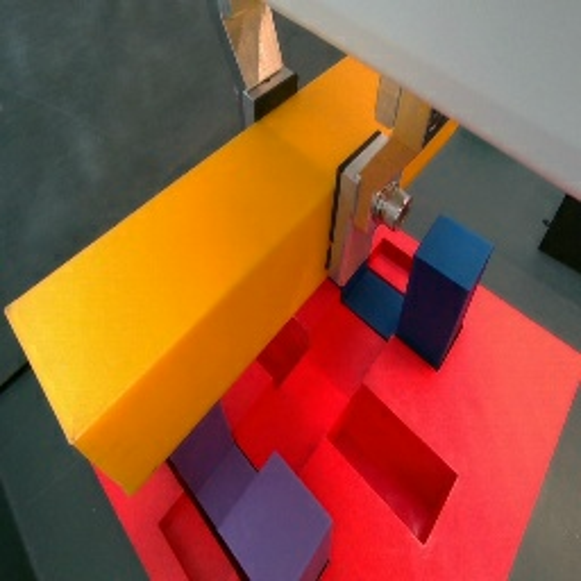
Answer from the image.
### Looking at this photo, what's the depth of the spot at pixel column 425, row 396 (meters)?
Somewhere near 0.206 meters.

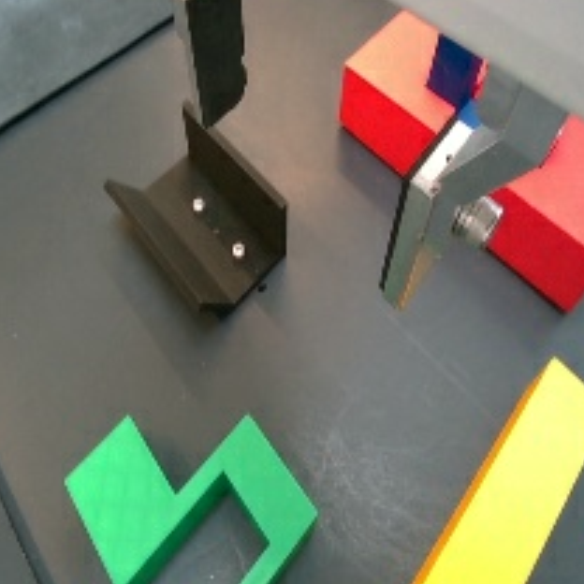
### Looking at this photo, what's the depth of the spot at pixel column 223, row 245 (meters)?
Somewhere near 0.353 meters.

